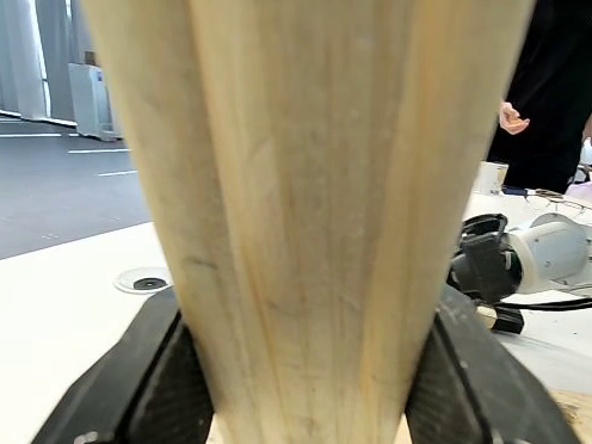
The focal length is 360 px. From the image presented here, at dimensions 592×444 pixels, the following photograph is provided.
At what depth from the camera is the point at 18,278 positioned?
1.155 feet

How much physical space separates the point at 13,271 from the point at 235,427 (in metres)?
0.386

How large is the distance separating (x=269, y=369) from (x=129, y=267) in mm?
374

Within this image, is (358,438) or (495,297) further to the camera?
(495,297)

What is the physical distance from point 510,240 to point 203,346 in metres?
0.278

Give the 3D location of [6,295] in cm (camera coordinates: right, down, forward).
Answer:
(-24.9, 6.4, 32.2)

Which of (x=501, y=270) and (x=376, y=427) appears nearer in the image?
(x=376, y=427)

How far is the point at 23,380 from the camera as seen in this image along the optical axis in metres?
0.228

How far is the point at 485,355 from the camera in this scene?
0.056 metres

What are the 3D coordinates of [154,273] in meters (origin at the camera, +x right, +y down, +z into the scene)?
(-0.148, 0.055, 0.385)

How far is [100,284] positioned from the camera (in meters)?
0.357

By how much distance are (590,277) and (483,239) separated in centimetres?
8.3

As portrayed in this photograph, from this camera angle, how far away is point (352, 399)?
6.6 centimetres

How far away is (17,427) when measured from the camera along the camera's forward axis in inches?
7.65

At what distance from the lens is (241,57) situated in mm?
41

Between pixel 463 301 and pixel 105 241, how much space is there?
473 mm

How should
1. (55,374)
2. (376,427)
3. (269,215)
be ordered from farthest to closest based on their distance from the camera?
(55,374) > (376,427) > (269,215)

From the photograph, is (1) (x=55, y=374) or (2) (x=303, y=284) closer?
(2) (x=303, y=284)

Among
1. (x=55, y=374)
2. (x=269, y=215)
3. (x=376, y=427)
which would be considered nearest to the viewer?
(x=269, y=215)

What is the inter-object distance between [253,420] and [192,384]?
1.6 cm

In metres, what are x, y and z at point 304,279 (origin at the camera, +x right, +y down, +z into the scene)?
(0.001, 0.009, 0.054)

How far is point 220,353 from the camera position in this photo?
2.55 inches

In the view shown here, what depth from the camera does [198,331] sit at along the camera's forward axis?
6.4 centimetres
